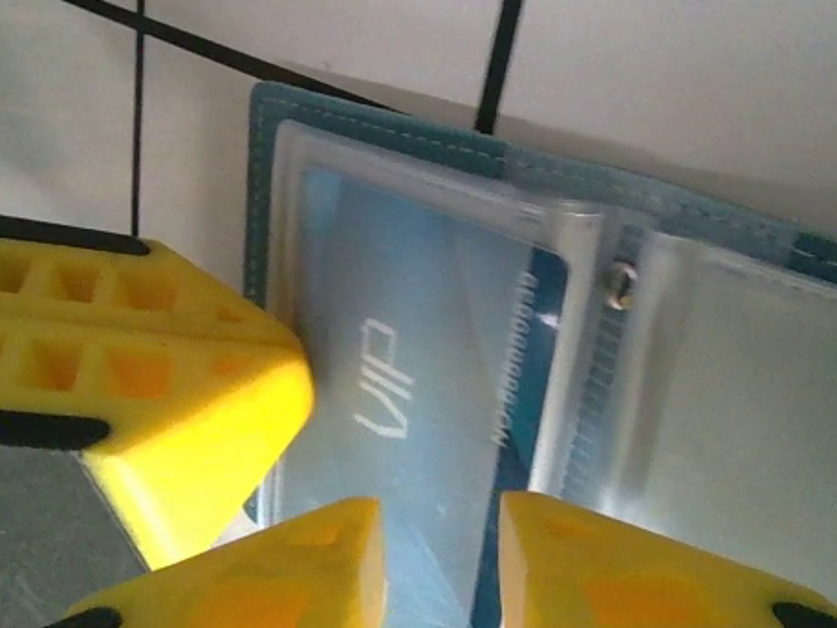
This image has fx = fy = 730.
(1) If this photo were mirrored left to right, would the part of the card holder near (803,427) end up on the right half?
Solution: no
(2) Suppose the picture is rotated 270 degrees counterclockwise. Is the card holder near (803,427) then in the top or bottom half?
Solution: bottom
